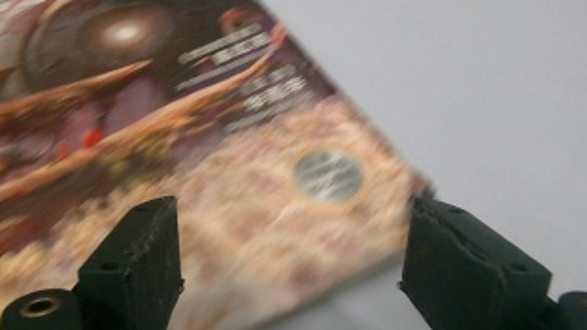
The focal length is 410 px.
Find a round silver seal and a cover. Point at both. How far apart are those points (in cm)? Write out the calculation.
Round silver seal: at (329, 170), depth ≈ 14.8 cm
Cover: at (70, 102), depth ≈ 17.0 cm
Difference in the image plane ≈ 10.8 cm
Depth difference = 17.0 - 14.8 = 2.2 cm
Distance = √(difference in the image plane² + depth difference²) = √(10.8² + 2.2²) = 11.0 cm
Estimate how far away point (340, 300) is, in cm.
12.7
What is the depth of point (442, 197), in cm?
14.7
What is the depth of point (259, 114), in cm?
16.2
